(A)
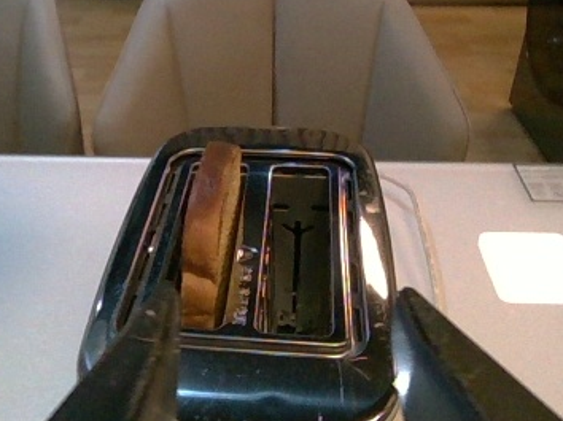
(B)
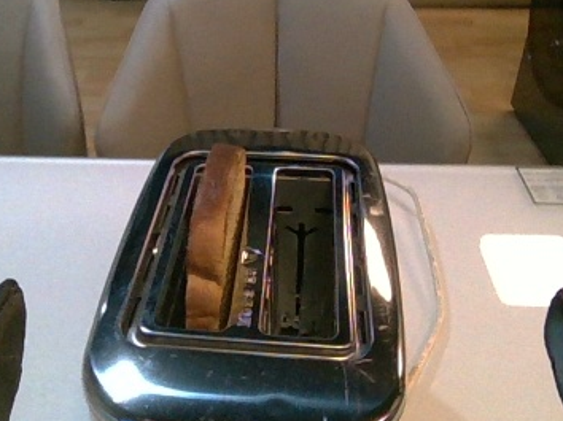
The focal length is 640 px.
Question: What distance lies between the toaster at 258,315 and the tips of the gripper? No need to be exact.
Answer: Approximately 8 inches.

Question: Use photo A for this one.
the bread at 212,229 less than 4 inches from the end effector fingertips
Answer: no

